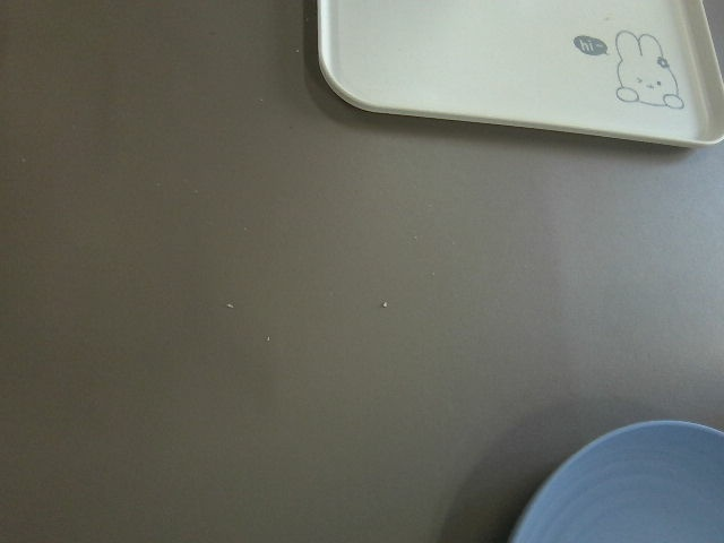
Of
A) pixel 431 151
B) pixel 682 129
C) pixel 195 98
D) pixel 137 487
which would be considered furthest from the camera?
pixel 682 129

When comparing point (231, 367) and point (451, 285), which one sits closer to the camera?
point (231, 367)

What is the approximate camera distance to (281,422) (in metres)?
0.261

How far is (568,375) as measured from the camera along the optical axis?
30.8 centimetres

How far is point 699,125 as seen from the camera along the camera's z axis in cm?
39.0

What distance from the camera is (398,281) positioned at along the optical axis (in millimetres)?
297

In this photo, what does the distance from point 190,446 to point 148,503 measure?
0.097 ft

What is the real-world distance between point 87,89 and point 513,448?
0.300m

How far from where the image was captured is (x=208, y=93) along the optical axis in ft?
0.977

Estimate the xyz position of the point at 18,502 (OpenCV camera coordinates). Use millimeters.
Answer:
(-148, 98, 225)

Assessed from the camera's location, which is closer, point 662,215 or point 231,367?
point 231,367

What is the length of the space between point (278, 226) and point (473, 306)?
0.393 ft

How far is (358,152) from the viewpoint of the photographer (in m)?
0.312

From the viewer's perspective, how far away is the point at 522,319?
0.310m

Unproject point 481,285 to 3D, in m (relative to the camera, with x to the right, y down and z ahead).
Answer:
(0.070, 0.006, 0.310)

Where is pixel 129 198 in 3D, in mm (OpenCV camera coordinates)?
(-120, -39, 271)

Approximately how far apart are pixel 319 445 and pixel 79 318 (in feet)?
0.429

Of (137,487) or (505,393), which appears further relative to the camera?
(505,393)

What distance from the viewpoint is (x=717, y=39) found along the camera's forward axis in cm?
43.0

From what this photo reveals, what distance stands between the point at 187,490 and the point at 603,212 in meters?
0.297

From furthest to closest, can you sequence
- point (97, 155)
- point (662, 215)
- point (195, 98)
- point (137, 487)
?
point (662, 215)
point (195, 98)
point (97, 155)
point (137, 487)

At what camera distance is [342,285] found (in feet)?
0.944

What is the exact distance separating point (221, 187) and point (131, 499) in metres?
0.159
